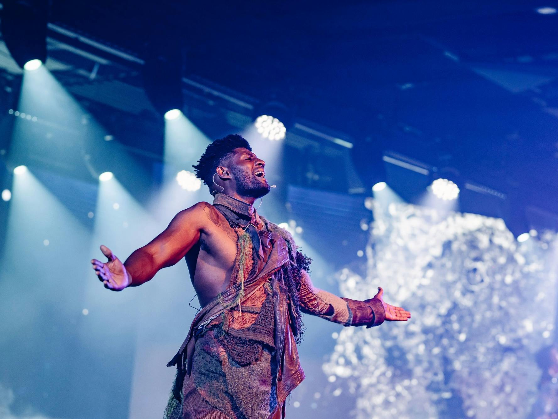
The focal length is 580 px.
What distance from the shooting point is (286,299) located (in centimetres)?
263

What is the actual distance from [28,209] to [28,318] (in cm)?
170

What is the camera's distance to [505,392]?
1183 centimetres

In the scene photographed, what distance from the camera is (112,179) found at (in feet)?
30.5

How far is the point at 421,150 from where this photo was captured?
10.6 metres

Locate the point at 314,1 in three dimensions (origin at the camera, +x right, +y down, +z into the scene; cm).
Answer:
(40, -237, 657)

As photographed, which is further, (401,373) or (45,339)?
(401,373)

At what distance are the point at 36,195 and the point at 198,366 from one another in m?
7.68

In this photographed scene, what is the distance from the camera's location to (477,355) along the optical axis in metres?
11.5

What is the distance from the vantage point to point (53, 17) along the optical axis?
6.80 m

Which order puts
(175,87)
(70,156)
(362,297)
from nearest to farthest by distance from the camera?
(175,87) < (70,156) < (362,297)

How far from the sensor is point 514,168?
1106 centimetres

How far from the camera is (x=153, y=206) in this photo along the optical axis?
9.09 metres

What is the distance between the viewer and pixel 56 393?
870 cm

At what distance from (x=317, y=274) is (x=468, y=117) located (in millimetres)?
3746

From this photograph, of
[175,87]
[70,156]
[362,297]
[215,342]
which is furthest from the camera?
[362,297]

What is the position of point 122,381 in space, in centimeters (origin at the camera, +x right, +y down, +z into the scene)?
(-246, 271, 902)

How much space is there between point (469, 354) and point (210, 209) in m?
10.00

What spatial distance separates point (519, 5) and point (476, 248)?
6593 millimetres

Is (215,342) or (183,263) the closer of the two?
(215,342)

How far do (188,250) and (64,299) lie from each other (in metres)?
7.07

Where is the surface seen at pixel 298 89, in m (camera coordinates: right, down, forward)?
(0.28, -1.70, 8.15)

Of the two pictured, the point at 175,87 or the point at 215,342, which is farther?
the point at 175,87
